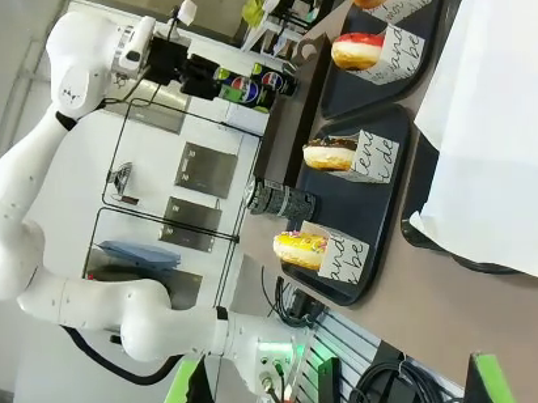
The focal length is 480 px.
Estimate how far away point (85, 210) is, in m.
3.731
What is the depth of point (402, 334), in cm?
47.9
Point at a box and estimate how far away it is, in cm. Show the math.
Location: (344, 255)
Edge pixels: (322, 277), (337, 232)
Size in the image = sqrt((337 - 322)^2 + (277 - 232)^2) = 47 px
Real size: about 5.7 cm
Depth = focal length * real size / size in the image = 480 * 5.7 / 47 = 58.2 cm
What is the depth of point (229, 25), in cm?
387.6
